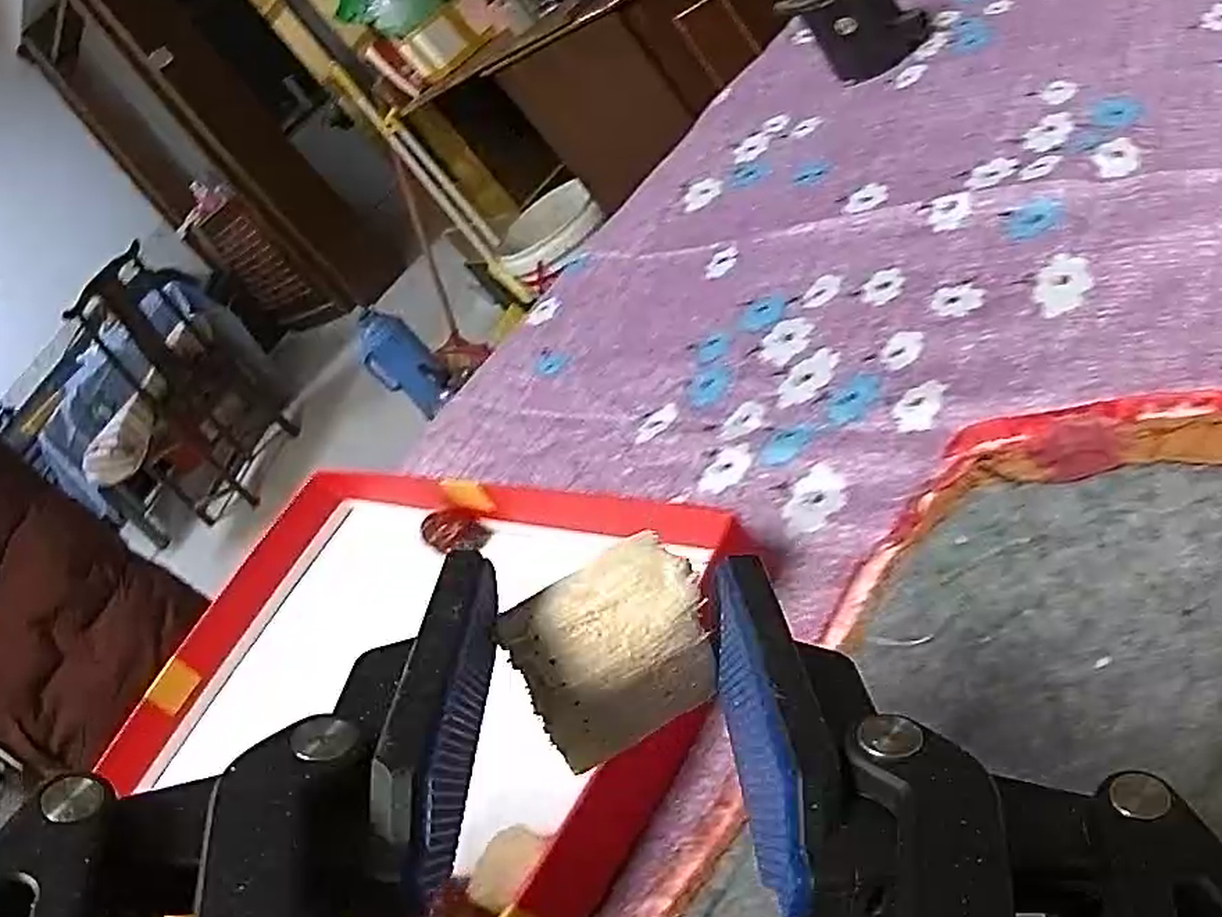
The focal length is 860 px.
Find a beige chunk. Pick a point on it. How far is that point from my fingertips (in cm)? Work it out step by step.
Where the fingertips would meet: at (604, 591), depth ≈ 12.9 cm
Beige chunk: at (610, 648), depth ≈ 11.6 cm
Forward = object depth - fingertip depth = 11.6 - 12.9 = -1.3 cm
Right of the fingertips ≈ 0.1 cm
Down from the fingertips ≈ 0.5 cm
Total distance = sqrt(forward^2 + right^2 + down^2) = sqrt((-1.3)^2 + 0.1^2 + 0.5^2) = 1.4 cm
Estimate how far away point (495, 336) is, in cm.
254.5
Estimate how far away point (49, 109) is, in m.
4.227
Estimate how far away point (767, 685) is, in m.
0.086
